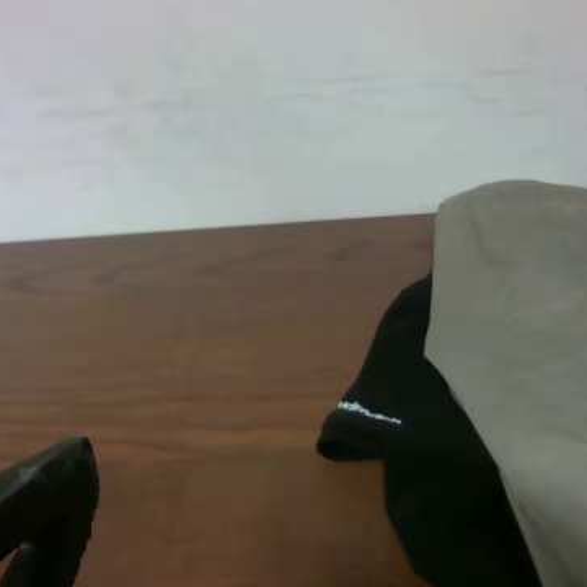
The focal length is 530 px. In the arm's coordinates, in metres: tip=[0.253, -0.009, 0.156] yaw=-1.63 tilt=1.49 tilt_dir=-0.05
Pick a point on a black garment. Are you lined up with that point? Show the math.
Black garment: pixel (428, 431)
Going straight down, the gripper lands: below the image
Error right in the image ≈ 0.024 m
Error up in the image ≈ 0.158 m
Image right, in the arm's axes = (cos(yaw), sin(yaw)) = (cos(-1.63), sin(-1.63)) = (-0.059, -0.998)
Image up, in the arm's axes = (-sin(yaw), cos(yaw)) = (0.998, -0.059)
Move = error right × image right + error up × image up = 0.024 × (-0.059, -0.998) + 0.158 × (0.998, -0.059) = (0.156, -0.033) m
New position = tip + move = (0.253, -0.009) + (0.156, -0.033) = (0.409, -0.042) m
Length of the move = √(0.156² + (-0.033)²) = 0.159 m
Lined up (within 0.02 m)? 0.159 ≥ 0.02, so no
